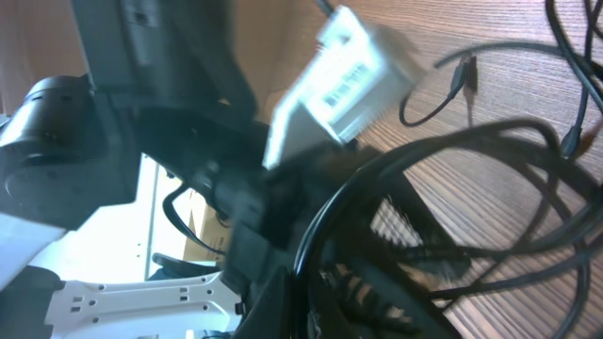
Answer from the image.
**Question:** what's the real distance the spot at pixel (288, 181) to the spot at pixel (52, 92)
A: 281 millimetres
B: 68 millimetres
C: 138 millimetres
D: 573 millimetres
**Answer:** C

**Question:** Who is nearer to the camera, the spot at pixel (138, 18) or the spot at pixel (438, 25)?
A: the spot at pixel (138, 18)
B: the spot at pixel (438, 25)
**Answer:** A

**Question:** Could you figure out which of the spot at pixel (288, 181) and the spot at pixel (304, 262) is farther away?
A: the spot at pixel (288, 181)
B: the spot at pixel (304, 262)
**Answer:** A

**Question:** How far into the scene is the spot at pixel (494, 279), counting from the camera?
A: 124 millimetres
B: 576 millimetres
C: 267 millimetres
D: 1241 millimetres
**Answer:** C

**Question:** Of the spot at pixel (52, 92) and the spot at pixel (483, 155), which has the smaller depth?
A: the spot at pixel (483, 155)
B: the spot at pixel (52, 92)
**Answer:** B

